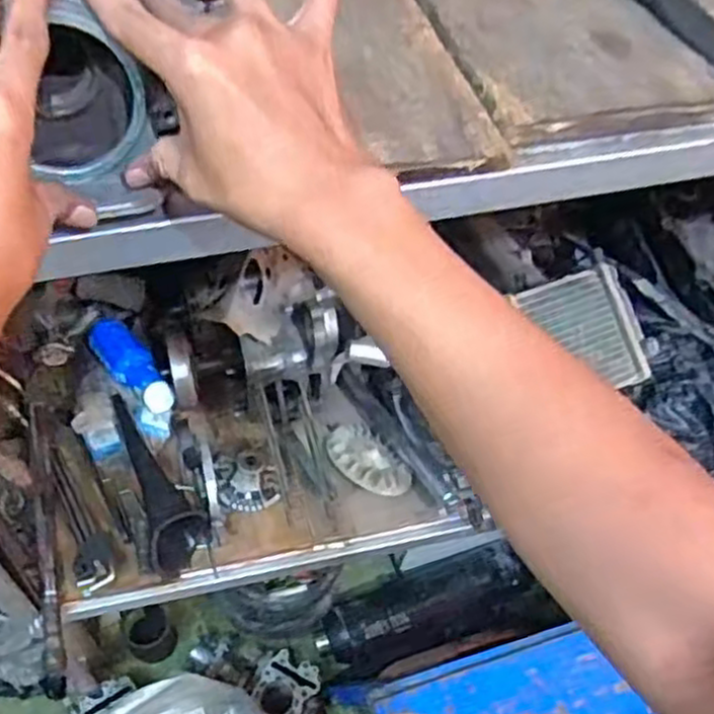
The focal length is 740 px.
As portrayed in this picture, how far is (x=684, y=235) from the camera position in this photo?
45.07 inches

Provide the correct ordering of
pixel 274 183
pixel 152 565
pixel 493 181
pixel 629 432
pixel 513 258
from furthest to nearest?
pixel 513 258 > pixel 152 565 > pixel 493 181 > pixel 274 183 > pixel 629 432

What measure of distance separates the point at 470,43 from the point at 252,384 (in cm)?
46.5

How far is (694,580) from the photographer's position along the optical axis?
0.896 ft

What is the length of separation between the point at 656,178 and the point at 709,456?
23.13 inches

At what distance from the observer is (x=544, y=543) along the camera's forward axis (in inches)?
12.16

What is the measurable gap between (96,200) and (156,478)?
565 millimetres

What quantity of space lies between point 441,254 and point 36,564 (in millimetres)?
732

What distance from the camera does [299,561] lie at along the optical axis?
0.952 m

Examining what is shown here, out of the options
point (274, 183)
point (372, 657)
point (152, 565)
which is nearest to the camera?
point (274, 183)

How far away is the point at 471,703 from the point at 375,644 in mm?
422

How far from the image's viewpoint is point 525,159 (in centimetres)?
52.9

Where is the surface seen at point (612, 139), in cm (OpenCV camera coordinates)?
(16.3, -13.6, 54.3)

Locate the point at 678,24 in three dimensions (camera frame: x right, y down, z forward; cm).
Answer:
(22.4, -22.7, 61.0)

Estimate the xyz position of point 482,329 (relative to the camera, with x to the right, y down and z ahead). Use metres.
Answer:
(0.051, -0.008, 0.325)

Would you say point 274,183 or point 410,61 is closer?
point 274,183

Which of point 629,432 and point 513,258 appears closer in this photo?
point 629,432

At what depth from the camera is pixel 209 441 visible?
1.016 m

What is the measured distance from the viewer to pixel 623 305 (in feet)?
2.905

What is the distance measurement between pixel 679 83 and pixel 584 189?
0.283ft

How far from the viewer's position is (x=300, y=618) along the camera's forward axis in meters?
1.255

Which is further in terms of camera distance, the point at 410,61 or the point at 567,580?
the point at 410,61

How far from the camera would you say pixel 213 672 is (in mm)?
1188
